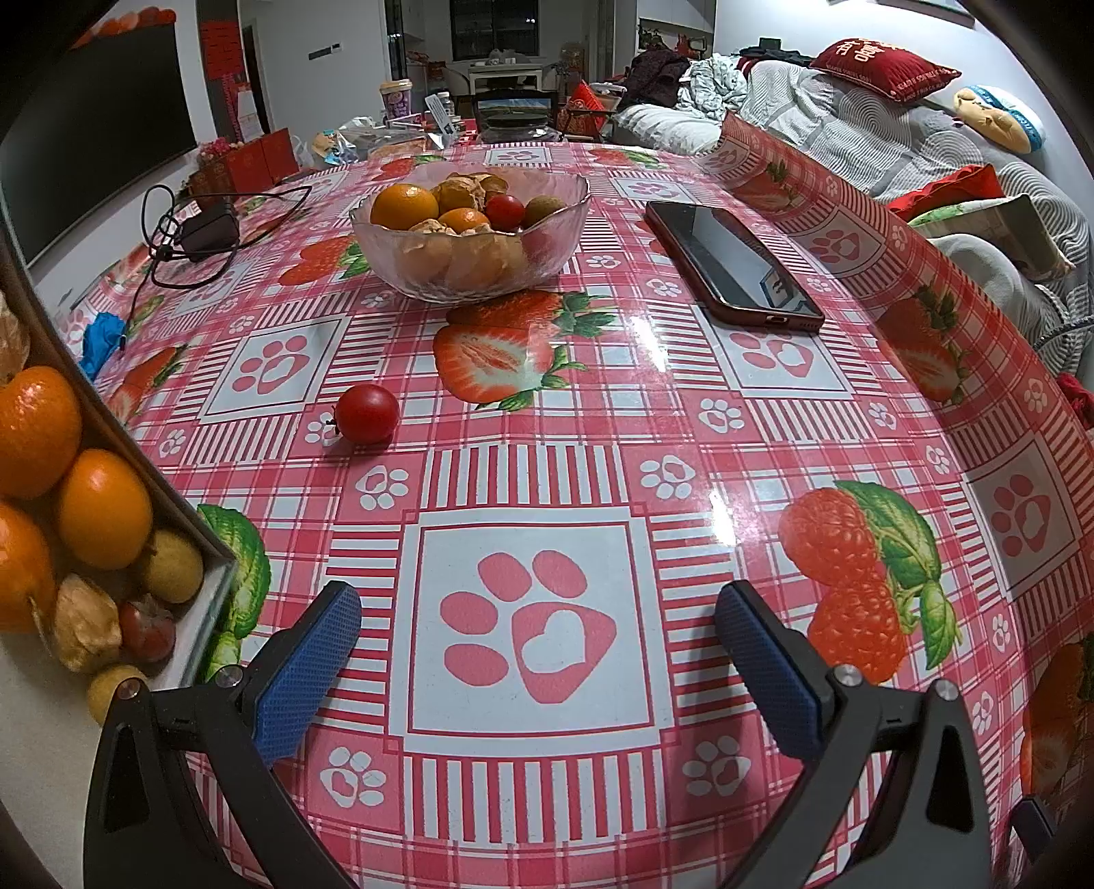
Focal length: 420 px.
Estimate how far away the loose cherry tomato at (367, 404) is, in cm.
14.5
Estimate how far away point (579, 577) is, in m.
0.115
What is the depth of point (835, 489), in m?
0.130
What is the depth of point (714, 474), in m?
0.135
